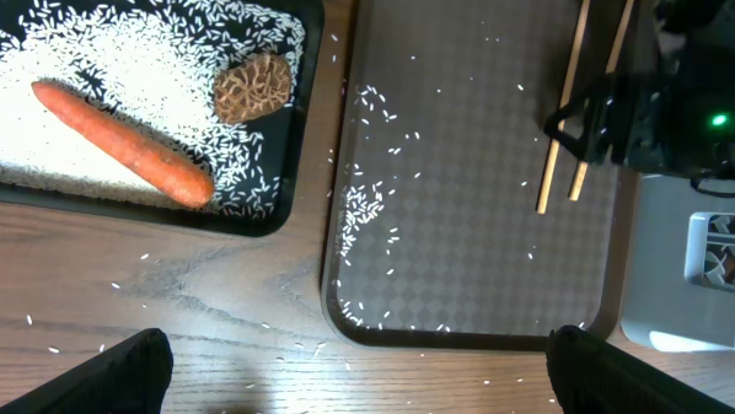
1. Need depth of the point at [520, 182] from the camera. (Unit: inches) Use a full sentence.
In this image, the depth of the point at [520, 182] is roughly 14.7 in.
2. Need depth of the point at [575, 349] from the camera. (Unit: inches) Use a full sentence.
In this image, the depth of the point at [575, 349] is roughly 3.4 in.
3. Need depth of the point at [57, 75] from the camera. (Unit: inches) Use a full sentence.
In this image, the depth of the point at [57, 75] is roughly 10.8 in.
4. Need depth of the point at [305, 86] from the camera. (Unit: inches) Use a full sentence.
In this image, the depth of the point at [305, 86] is roughly 12.5 in.
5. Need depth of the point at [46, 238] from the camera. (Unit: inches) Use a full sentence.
In this image, the depth of the point at [46, 238] is roughly 11.0 in.
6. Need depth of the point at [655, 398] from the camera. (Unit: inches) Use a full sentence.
In this image, the depth of the point at [655, 398] is roughly 2.5 in.
